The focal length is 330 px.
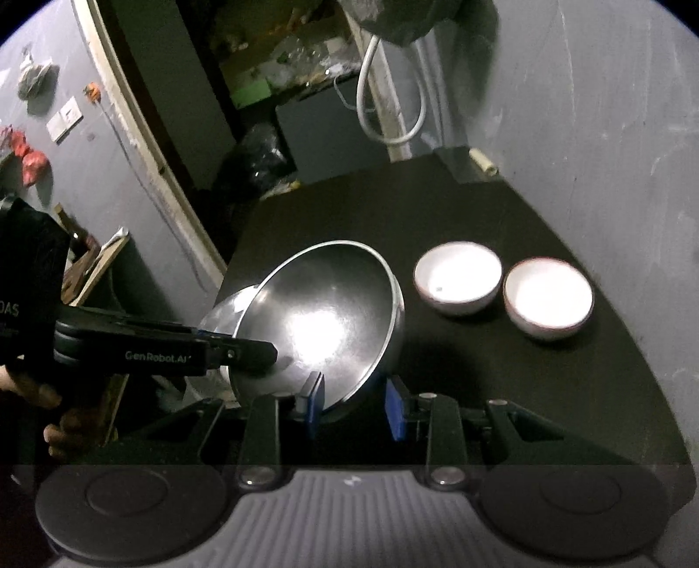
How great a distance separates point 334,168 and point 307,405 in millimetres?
1270

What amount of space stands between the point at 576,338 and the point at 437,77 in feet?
2.160

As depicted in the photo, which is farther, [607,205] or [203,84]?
[203,84]

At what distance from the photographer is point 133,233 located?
37.42 inches

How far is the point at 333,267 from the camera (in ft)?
0.677

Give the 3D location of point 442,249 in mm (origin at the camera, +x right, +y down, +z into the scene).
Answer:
(88, -58, 316)

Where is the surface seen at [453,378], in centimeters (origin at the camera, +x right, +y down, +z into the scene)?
(8.2, 5.9, 25.9)

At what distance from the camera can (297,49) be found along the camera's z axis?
4.826 ft

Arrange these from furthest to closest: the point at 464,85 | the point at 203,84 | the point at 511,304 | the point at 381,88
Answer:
the point at 203,84
the point at 381,88
the point at 464,85
the point at 511,304

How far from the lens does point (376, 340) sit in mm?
175

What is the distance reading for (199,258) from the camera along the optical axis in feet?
3.485

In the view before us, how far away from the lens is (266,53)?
1.467 metres

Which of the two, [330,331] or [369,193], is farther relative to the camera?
[369,193]

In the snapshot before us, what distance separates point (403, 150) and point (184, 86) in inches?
53.44

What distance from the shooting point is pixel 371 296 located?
7.34 inches

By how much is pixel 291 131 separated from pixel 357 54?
1.531 feet

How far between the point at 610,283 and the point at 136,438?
35.0 cm

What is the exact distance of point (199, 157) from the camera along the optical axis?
56.61 inches

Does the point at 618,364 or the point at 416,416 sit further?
the point at 618,364

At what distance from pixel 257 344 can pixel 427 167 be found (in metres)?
0.503

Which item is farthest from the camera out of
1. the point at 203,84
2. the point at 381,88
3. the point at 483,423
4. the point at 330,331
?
the point at 203,84

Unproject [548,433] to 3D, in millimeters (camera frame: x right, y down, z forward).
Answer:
(51, 34, 71)

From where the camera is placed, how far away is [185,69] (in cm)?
124.8
